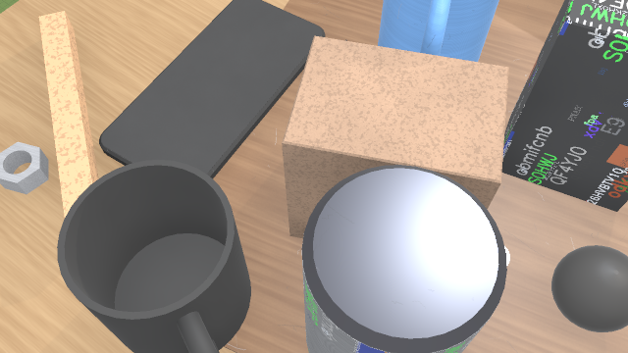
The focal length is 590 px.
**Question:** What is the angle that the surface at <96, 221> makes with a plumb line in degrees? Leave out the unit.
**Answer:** 0

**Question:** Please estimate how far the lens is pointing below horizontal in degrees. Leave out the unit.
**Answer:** 59

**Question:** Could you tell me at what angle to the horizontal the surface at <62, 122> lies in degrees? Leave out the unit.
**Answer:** 0

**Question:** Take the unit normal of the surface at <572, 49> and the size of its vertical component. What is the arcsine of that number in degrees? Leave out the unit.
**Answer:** 0

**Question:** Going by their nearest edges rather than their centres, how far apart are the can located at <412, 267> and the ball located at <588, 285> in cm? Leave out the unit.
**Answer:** 5.2

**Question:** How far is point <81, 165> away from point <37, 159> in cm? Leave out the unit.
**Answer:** 3.0

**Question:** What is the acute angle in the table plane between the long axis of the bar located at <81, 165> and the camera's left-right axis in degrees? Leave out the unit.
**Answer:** 72

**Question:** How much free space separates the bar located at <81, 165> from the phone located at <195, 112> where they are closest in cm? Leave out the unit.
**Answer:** 0.5

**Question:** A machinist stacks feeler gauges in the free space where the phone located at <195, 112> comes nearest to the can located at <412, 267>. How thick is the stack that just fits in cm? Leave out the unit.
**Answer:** 9.2

